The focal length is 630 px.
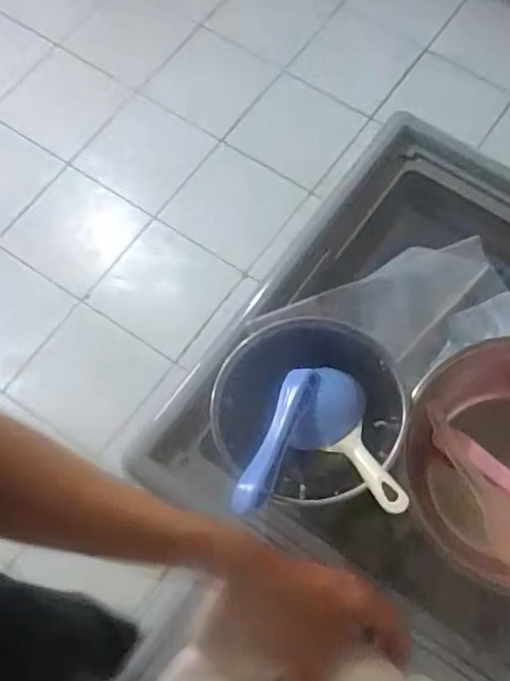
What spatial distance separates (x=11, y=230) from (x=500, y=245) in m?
1.37

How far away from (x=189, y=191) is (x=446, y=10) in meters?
0.93

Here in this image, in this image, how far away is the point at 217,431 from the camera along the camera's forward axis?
0.65m

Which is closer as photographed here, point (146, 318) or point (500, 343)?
point (500, 343)

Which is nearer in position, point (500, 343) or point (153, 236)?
point (500, 343)

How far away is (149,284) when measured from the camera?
1697mm

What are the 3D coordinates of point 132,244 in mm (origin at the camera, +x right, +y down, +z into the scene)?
(-311, -238, 1716)

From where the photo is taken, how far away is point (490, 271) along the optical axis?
731 millimetres

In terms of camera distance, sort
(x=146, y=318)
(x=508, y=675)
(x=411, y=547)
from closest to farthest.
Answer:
(x=508, y=675), (x=411, y=547), (x=146, y=318)

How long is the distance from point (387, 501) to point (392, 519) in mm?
231

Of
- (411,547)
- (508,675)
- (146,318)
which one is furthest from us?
(146,318)

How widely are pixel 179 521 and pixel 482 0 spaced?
1960 mm

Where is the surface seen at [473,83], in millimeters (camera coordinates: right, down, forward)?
(622, -713, 1835)

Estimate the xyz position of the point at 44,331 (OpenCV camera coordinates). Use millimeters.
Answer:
(-539, -14, 1701)

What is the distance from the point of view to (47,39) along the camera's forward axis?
2.03m

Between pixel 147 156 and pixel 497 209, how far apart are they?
4.090 ft

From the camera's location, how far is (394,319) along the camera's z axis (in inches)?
28.62

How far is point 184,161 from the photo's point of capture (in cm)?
183.3

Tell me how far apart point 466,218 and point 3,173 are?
1.47m

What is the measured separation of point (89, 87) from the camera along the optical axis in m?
1.96

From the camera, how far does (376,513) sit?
752mm

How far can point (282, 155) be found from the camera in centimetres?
181.6

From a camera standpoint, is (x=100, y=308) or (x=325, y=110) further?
(x=325, y=110)
